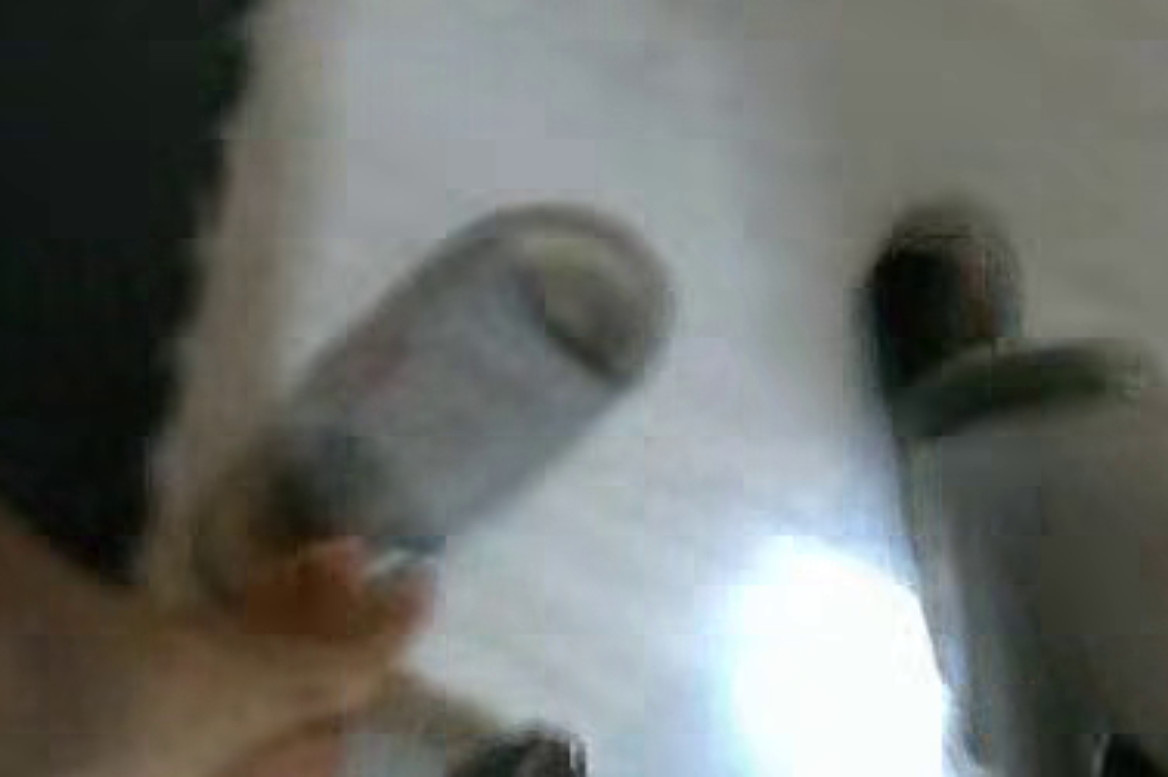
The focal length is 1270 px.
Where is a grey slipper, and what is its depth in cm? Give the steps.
Position in the image: (450, 385)
Edges: (290, 550), (625, 229)
Apparent size = sqrt((625 - 290)**2 + (550 - 229)**2) = 464 px
Real size ~ 23.3 cm
Distance = focal length * real size / apparent size = 1270 * 23.3 / 464 = 63.8 cm
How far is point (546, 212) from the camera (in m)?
0.576
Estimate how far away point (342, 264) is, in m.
0.598
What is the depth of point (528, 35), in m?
0.565
